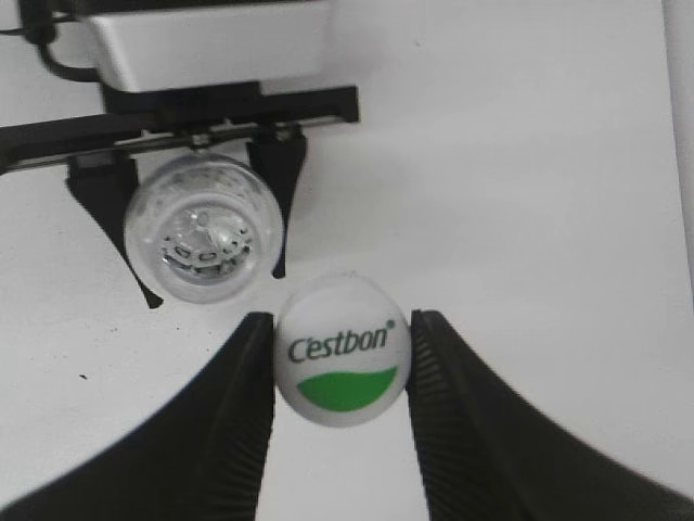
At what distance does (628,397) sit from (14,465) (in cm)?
27.3

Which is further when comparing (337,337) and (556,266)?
(556,266)

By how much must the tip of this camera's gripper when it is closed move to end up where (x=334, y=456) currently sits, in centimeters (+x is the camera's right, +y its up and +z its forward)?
(-0.6, -6.9, 11.3)

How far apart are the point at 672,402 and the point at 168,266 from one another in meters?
0.258

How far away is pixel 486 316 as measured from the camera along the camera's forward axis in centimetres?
24.6

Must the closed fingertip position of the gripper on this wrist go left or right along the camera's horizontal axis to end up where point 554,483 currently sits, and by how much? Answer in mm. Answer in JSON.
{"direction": "right", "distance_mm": 25}

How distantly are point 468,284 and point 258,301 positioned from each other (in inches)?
3.74

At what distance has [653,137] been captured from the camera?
0.850ft

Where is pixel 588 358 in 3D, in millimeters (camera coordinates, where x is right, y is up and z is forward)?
(115, -57, 259)

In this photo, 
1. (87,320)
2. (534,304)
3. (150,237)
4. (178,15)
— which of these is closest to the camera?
(178,15)

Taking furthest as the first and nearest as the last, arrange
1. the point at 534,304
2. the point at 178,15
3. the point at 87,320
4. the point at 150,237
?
the point at 534,304 > the point at 87,320 > the point at 150,237 > the point at 178,15

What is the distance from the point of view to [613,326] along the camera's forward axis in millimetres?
261

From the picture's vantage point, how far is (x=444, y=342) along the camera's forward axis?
10.0cm

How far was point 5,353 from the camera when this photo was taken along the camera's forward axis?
0.663ft

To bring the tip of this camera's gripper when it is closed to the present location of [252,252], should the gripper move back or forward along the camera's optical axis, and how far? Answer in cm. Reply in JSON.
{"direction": "forward", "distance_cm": 2.8}

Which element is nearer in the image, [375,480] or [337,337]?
[337,337]

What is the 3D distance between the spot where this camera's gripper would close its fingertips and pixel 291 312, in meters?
0.017

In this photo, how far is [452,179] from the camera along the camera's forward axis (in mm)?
238

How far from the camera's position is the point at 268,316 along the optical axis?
11.5 cm

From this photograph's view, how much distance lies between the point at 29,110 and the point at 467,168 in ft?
0.581

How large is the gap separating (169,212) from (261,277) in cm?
3.2

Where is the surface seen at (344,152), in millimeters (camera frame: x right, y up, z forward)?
(-2, 38, 227)

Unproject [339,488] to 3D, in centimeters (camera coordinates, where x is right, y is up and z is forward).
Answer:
(-0.4, -10.9, 23.5)

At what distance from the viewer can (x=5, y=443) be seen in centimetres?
20.3

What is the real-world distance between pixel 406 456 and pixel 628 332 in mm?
124

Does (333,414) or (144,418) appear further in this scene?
(144,418)

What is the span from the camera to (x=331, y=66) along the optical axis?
0.731 ft
